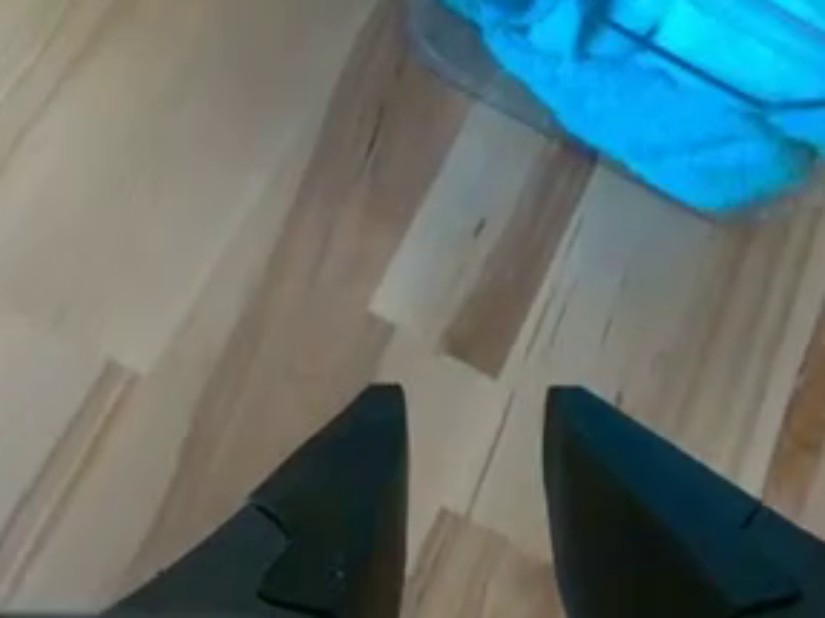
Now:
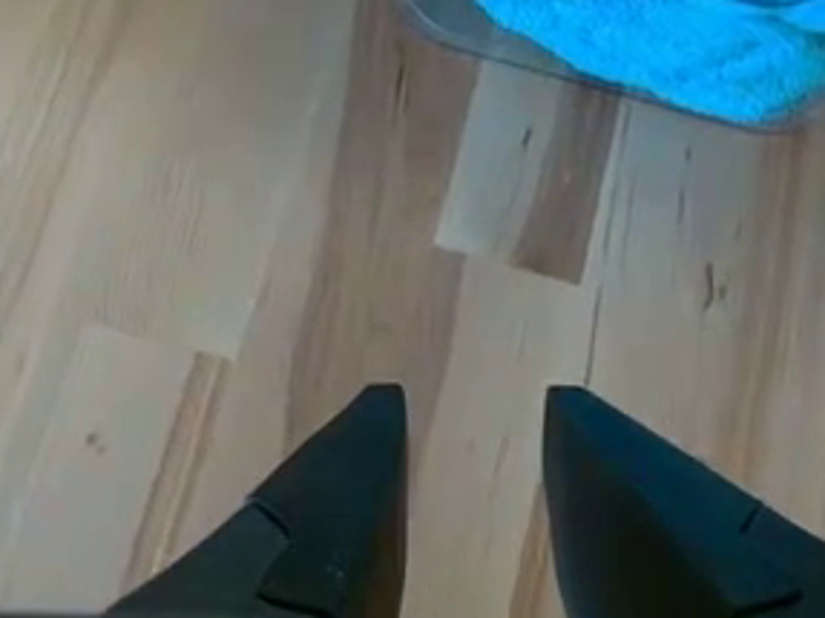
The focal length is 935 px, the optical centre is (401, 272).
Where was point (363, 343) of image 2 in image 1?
[276, 390]
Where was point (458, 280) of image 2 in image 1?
[383, 348]
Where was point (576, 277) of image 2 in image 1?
[495, 371]
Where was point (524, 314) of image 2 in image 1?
[438, 396]
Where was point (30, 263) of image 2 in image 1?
out of view
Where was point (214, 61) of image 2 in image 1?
[196, 77]
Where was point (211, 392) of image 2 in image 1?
[114, 402]
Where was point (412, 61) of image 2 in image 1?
[388, 127]
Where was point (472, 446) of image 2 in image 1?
hidden
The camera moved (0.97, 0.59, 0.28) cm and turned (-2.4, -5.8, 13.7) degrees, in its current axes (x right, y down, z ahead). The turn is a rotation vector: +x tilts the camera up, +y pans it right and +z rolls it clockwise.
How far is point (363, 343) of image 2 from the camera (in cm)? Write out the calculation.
Same point in image 1: (276, 390)
Lens distortion: small
Corrected for the turn = (276, 390) rotated by (2.4, 5.8, -13.7) degrees = (397, 365)
Parallax in x = 397 − 363 = 34 px
Pixels from centre = 397 − 401 = -4 px
Depth = (focal length × move right − pixels from centre × move ahead) / parallax = (935 × 0.97 − (-4) × 0.28) / 34 = (906.95 − (-1.12)) / 34 = 908.07 / 34 = 26.7 cm
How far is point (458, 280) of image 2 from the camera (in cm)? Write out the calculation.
Same point in image 1: (383, 348)
Lens distortion: small
Corrected for the turn = (383, 348) rotated by (2.4, 5.8, -13.7) degrees = (491, 300)
Parallax in x = 491 − 458 = 33 px
Pixels from centre = 491 − 401 = 90 px
Depth = (focal length × move right − pixels from centre × move ahead) / parallax = (935 × 0.97 − 90 × 0.28) / 33 = (906.95 − 25.2) / 33 = 881.75 / 33 = 26.7 cm
